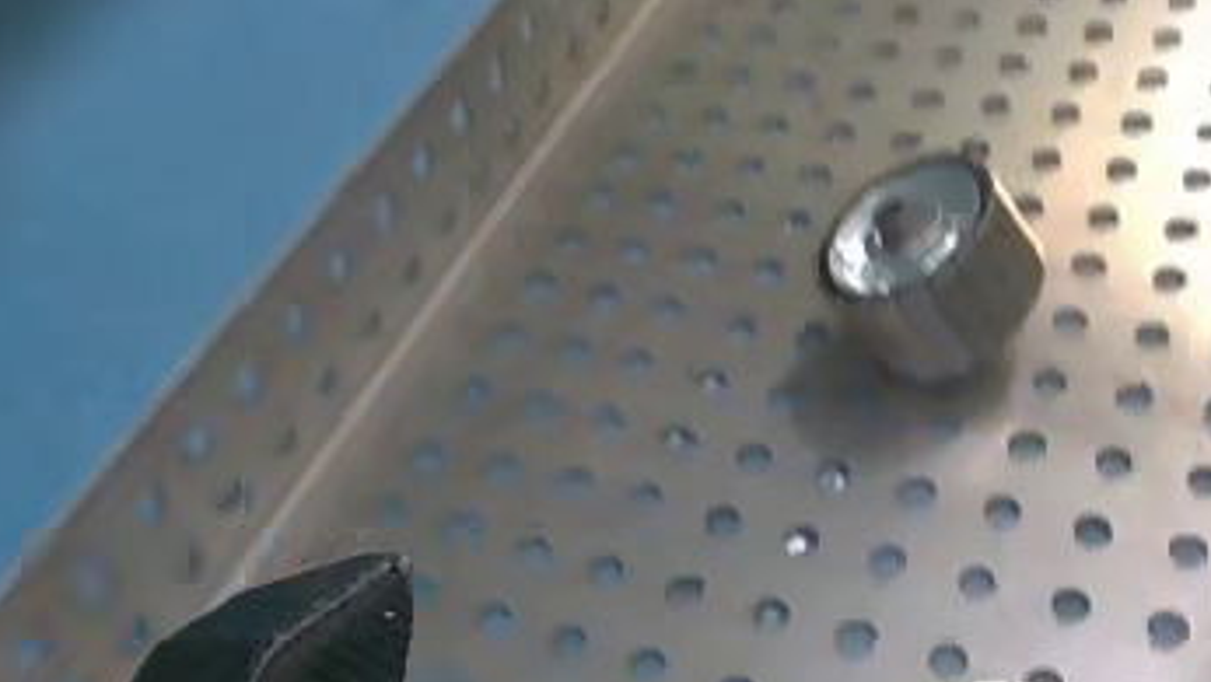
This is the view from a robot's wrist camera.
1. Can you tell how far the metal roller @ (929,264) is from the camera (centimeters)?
Roughly 22.6 centimeters.
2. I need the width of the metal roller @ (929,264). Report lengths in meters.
About 0.034 meters.
